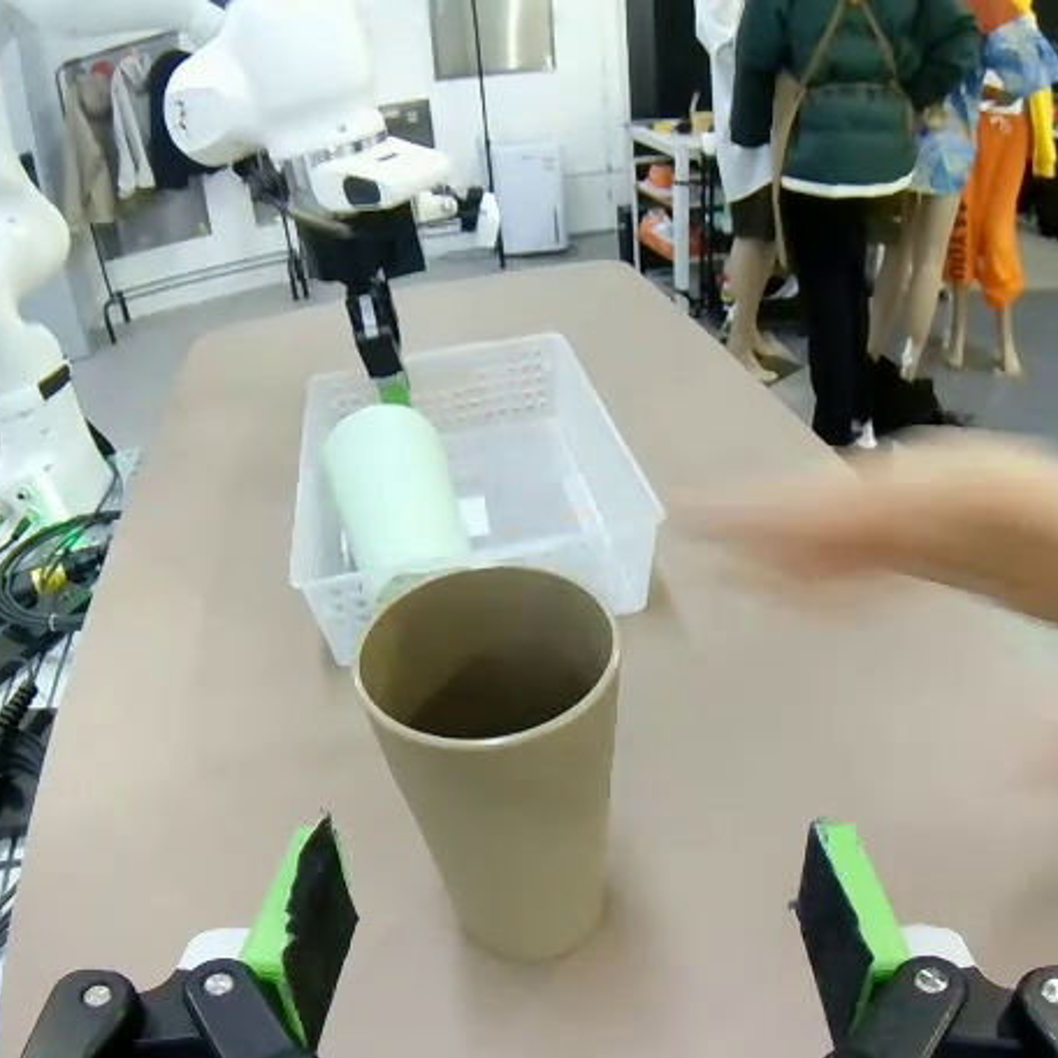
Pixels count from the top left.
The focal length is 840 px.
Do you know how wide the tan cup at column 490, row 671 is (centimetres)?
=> approximately 7.3 centimetres
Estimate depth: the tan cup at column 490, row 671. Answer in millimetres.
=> approximately 321 millimetres
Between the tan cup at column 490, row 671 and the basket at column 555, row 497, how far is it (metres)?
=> approximately 0.322 metres
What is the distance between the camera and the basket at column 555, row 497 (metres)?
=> approximately 0.627 metres
